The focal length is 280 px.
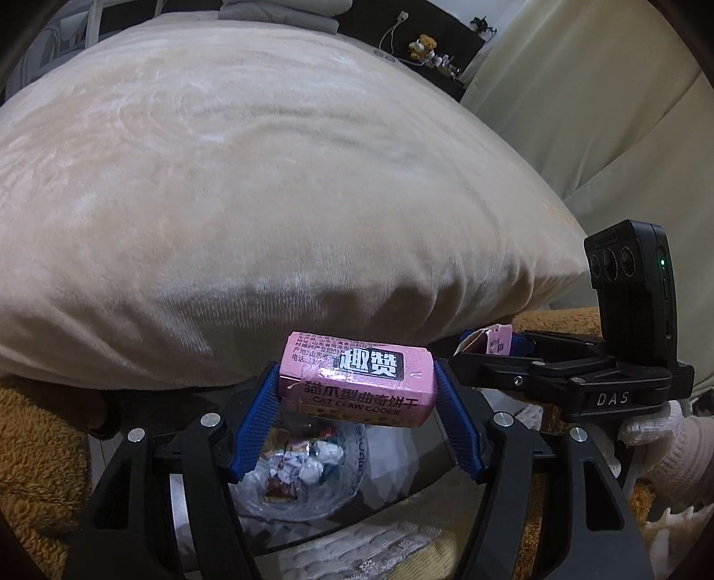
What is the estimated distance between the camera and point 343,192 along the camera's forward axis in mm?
188

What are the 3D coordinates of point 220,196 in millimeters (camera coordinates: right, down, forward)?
(-81, -59, 139)

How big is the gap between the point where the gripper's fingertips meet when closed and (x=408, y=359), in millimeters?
29

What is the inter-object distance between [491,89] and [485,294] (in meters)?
2.041

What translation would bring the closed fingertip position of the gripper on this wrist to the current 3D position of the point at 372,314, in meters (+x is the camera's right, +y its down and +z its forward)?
(0.010, -0.023, 0.063)

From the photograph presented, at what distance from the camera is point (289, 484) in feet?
1.361

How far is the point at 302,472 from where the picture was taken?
438 millimetres

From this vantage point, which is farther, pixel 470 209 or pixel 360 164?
pixel 470 209

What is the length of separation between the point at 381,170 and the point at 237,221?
5.66 inches

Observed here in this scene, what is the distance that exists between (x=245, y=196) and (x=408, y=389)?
13.9cm

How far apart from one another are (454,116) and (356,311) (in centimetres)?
65.6

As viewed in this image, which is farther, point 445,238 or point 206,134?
point 445,238

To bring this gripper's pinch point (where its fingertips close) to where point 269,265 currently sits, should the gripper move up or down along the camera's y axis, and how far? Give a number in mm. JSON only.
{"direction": "up", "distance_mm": 52}

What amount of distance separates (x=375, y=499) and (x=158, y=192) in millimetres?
645

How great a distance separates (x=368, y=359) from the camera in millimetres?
108

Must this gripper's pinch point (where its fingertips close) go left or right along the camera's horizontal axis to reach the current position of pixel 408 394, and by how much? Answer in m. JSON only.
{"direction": "right", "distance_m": 0.019}

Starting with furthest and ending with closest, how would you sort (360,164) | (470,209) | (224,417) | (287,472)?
(287,472) → (470,209) → (360,164) → (224,417)

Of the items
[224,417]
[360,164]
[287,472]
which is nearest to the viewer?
[224,417]

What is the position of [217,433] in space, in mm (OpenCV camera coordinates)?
(-41, 39, 65)

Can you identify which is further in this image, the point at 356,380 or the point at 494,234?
the point at 494,234

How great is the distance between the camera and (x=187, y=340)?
5.21 inches

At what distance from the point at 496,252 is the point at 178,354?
0.290m

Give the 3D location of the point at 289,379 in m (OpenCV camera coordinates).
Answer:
(-0.026, 0.031, 0.098)

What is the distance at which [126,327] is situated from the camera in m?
0.104

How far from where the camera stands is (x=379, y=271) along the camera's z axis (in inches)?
7.09

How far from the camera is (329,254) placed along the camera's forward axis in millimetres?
163

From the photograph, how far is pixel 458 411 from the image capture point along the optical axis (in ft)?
0.269
